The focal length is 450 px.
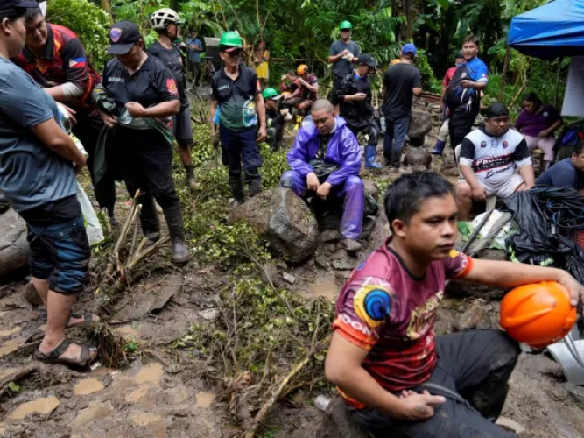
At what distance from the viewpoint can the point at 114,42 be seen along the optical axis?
11.4ft

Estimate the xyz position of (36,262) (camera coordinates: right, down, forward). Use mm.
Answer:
(-1699, 288, 2930)

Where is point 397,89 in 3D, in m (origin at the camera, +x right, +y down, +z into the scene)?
(1.72, -2.12, 7.36)

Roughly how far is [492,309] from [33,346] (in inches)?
144

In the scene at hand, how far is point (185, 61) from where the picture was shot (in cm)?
1242

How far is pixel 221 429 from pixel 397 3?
11.5 meters

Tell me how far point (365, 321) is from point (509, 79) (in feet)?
50.5

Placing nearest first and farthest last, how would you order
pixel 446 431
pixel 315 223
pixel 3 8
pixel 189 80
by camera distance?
pixel 446 431
pixel 3 8
pixel 315 223
pixel 189 80

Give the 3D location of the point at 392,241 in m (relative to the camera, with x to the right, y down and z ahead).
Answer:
(0.43, 0.10, 1.93)

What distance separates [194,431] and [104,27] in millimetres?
7627

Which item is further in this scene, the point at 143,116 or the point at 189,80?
the point at 189,80

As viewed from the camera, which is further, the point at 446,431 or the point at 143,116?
the point at 143,116

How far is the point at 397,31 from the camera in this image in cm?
1176

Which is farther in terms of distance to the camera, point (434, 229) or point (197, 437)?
point (197, 437)

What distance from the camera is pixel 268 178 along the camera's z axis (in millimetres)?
6420

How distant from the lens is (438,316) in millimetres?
3810

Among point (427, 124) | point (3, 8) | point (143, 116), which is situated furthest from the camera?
point (427, 124)

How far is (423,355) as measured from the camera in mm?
1932

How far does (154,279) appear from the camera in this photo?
13.2 feet

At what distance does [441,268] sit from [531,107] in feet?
20.6

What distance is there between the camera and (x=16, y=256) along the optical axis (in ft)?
12.4

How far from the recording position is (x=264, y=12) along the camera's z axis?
12.8 m

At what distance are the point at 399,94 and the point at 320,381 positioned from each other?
567 centimetres
